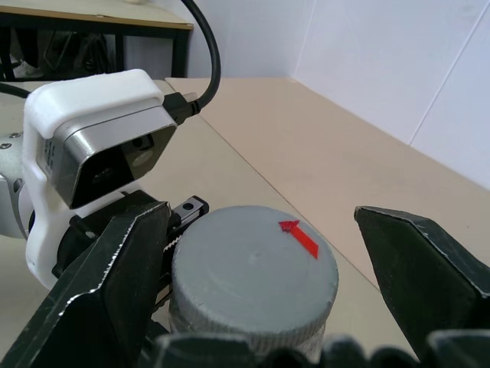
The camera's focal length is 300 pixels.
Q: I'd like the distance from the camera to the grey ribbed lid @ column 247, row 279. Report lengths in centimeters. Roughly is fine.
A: Around 8 cm.
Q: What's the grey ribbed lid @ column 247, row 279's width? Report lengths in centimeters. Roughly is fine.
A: Around 5 cm.
